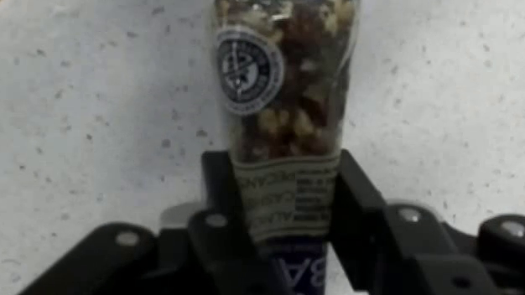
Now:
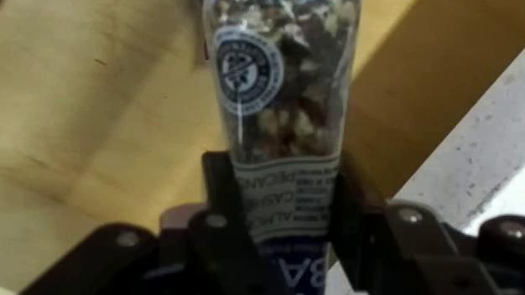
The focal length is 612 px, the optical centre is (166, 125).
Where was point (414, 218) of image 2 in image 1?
on the gripper
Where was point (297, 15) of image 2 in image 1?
moved
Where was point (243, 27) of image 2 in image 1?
moved
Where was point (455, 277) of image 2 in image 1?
on the gripper
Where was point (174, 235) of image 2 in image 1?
on the gripper
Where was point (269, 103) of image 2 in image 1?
moved
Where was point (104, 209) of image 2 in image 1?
out of view
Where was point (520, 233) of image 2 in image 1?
on the gripper
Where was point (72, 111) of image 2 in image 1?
out of view
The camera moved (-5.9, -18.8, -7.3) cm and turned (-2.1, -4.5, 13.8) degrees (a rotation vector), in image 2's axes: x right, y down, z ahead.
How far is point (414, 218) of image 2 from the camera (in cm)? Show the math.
In image 1: it moves with the camera, so can't triangulate
Depth ≈ 12.6 cm
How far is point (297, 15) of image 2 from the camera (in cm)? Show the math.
In image 1: it moved, so can't triangulate
Depth ≈ 12.7 cm
